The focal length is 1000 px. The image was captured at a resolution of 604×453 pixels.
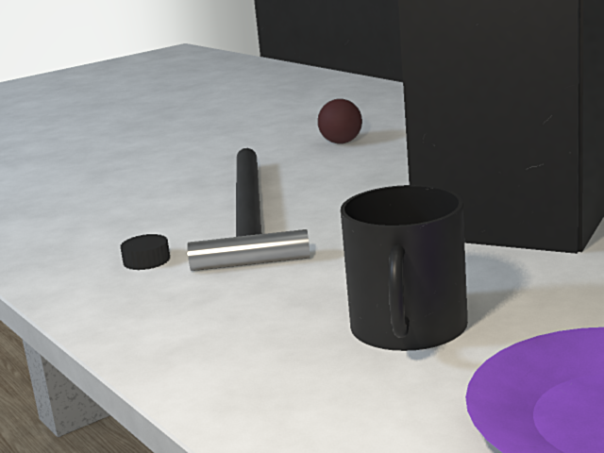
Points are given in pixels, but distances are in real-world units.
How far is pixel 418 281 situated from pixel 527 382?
4.21 inches

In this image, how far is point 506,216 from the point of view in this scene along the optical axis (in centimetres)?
89.1

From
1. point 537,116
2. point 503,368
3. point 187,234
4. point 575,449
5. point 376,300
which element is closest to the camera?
point 575,449

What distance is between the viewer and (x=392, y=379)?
2.291ft

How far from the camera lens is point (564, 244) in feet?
2.872

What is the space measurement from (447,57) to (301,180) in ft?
1.044

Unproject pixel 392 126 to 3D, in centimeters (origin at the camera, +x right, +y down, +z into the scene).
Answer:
(11.9, -13.1, 131.9)

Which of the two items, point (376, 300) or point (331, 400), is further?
point (376, 300)

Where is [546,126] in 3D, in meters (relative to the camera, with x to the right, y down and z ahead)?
(0.207, -0.084, 0.845)

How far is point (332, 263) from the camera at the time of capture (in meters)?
0.904

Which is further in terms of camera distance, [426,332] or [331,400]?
[426,332]

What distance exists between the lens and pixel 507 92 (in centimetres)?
85.0

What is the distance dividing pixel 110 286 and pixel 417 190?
30.1 cm

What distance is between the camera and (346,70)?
1.974 meters

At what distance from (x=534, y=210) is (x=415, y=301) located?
0.685ft

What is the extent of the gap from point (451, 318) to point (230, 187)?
461 millimetres

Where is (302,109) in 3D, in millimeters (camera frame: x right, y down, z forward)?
(1, -169, 1452)

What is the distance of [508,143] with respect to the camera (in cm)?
86.6

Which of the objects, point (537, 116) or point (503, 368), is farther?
point (537, 116)

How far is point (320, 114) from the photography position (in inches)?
49.14

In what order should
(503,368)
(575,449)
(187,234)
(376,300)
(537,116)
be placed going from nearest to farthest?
1. (575,449)
2. (503,368)
3. (376,300)
4. (537,116)
5. (187,234)

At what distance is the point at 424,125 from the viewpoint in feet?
2.941

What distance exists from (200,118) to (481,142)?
665 millimetres
